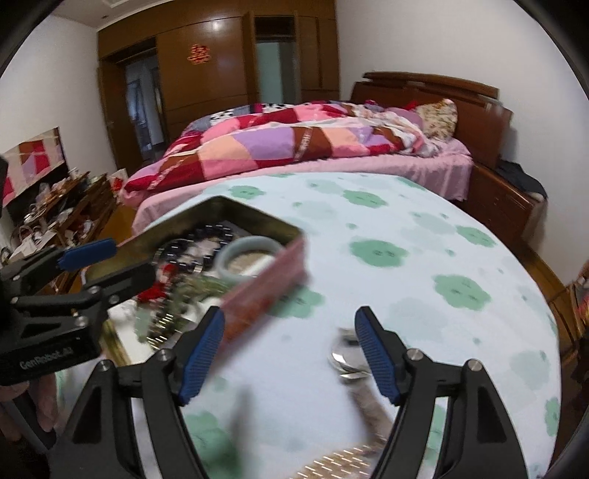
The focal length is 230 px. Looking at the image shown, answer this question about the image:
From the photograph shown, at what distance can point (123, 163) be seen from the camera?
2571 millimetres

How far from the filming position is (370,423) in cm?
11.1

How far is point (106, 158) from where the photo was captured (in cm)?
211.6

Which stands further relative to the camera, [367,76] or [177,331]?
[367,76]

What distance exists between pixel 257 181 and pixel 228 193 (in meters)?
0.062

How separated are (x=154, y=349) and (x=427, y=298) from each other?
25.3 cm

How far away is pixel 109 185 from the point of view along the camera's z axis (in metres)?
1.674

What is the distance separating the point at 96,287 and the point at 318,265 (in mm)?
199

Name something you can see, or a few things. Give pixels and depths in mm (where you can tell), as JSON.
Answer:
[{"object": "patchwork quilt", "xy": [294, 148], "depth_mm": 870}, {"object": "gold-toned linked band", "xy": [343, 466]}, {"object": "silver wristwatch", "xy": [346, 360], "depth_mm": 152}, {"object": "tin", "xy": [265, 292], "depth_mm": 181}]

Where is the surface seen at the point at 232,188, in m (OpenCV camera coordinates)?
(-0.097, -0.110, 0.375)

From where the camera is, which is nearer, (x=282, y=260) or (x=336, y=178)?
(x=282, y=260)

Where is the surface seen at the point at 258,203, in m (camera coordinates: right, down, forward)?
(-0.043, -0.072, 0.334)

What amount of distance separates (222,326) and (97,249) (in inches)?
5.23

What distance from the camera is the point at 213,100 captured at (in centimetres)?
249.8

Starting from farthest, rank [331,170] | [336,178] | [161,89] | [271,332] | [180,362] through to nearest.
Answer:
[161,89]
[331,170]
[336,178]
[271,332]
[180,362]

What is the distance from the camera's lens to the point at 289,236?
22.3 centimetres

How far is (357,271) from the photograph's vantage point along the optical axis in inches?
8.74

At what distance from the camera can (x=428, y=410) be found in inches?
1.79
